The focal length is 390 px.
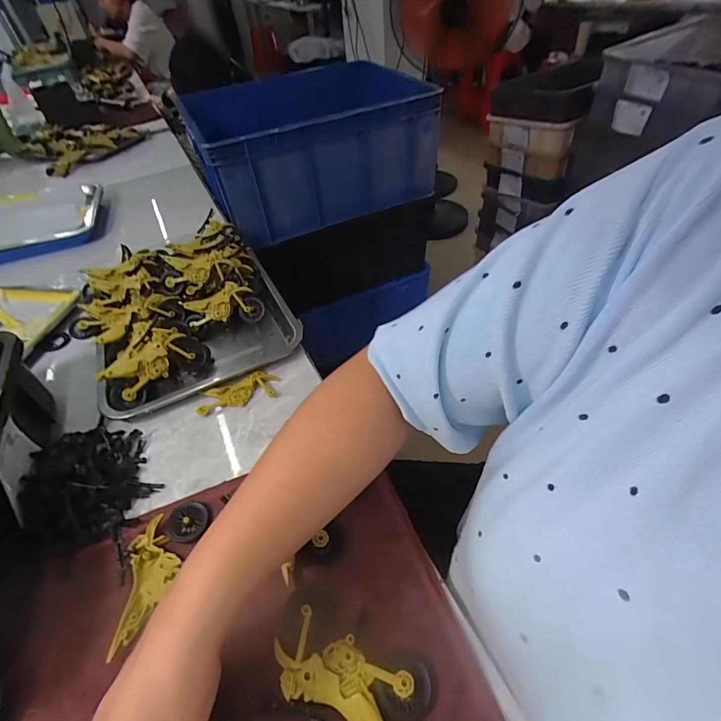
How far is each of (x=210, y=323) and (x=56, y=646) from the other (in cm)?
38.0

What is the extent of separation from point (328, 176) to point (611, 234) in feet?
2.71

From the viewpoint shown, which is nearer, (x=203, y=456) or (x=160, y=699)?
(x=160, y=699)

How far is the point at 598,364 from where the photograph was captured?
19.9cm

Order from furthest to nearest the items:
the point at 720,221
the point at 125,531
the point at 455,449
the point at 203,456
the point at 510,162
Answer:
the point at 510,162 → the point at 203,456 → the point at 125,531 → the point at 455,449 → the point at 720,221

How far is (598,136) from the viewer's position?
1.30 m

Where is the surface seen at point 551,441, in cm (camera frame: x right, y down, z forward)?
(11.0, 4.7, 22.6)

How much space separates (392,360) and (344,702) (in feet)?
0.77

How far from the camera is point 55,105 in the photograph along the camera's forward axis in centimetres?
148.6

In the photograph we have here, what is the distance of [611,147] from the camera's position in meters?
1.16

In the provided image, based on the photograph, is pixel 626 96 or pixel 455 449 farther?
pixel 626 96

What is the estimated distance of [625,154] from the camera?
3.792ft

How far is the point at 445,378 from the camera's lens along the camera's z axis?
0.26m

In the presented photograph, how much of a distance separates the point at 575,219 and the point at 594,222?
12mm

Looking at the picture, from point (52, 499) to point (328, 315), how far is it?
836 mm

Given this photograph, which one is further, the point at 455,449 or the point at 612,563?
the point at 455,449

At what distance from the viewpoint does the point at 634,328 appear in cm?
18.4

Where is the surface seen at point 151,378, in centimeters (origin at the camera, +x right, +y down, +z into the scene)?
(-25.8, 2.2, 48.5)

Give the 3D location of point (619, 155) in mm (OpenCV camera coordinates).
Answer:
(766, -606, 1164)

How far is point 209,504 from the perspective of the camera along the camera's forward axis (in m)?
0.38

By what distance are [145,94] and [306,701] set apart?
2456 millimetres

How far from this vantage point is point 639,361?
0.602 ft

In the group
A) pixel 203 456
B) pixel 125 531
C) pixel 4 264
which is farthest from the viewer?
pixel 4 264
